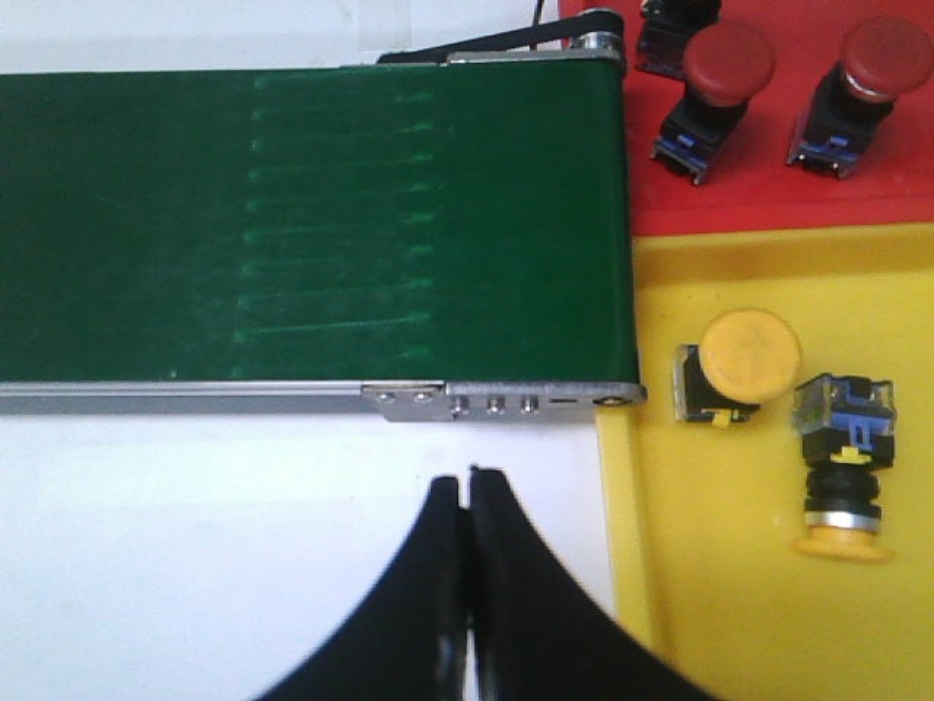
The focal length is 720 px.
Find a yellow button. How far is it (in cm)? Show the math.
Pixel: (750, 351)
Edge pixels: (706, 377), (795, 333)
Span in the image = √((795 − 706)² + (377 − 333)²) = 99 px
Real span ≈ 3.7 cm
Distance = focal length × real span ÷ span in the image = 720 × 3.7 ÷ 99 = 26.9 cm
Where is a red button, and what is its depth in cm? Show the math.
Pixel: (727, 57)
Edge pixels: (698, 32), (757, 91)
Span in the image = √((757 − 698)² + (91 − 32)²) = 83 px
Real span ≈ 3.6 cm
Distance = focal length × real span ÷ span in the image = 720 × 3.6 ÷ 83 = 31.2 cm
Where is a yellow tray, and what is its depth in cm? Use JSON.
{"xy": [763, 621], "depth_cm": 31.7}
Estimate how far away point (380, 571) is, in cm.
33.6
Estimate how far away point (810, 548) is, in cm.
29.8
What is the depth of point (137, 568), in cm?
34.2
